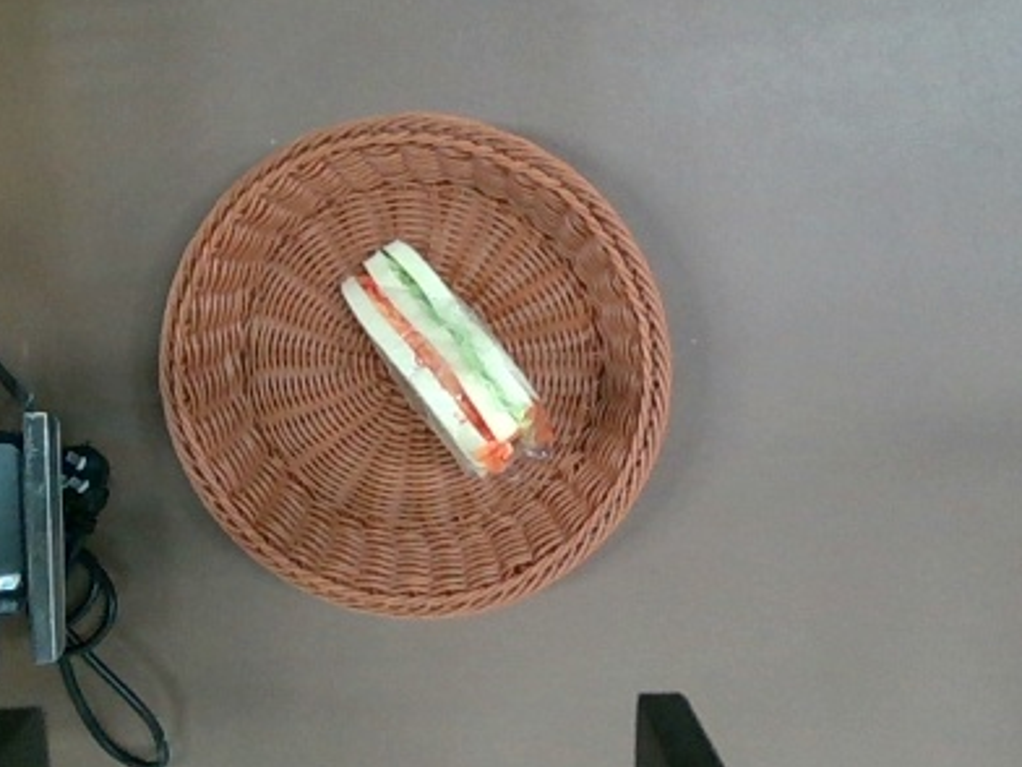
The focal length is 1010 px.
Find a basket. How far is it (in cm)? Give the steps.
Pixel: (248, 489)
Opposite edges: (160, 366), (671, 366)
Size in the image = 671 - 160 = 511 px
Actual size: about 29.3 cm
Depth = focal length * actual size / size in the image = 1010 * 29.3 / 511 = 57.9 cm
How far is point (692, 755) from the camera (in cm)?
12.7
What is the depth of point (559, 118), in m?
0.60
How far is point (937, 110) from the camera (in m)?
0.59
